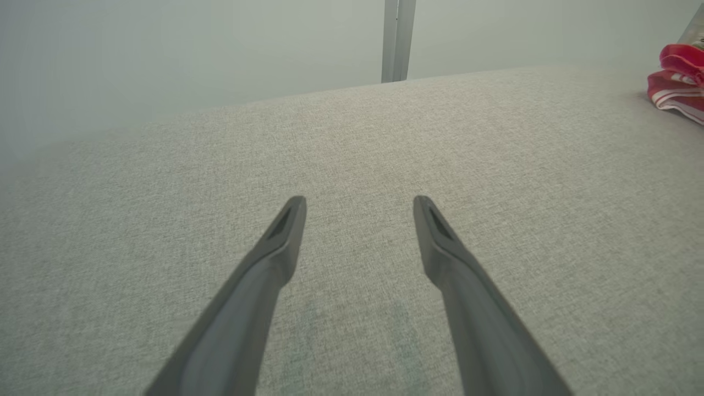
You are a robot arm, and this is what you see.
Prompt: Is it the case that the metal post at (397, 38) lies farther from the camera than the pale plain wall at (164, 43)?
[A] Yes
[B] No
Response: A

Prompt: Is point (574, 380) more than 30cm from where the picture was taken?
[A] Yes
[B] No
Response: B

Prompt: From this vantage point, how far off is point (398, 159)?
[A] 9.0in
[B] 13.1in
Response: A

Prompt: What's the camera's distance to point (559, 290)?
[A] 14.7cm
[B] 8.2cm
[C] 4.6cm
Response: A

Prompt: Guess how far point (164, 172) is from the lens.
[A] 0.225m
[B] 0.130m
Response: A

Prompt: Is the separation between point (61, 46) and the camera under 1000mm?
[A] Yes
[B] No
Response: A

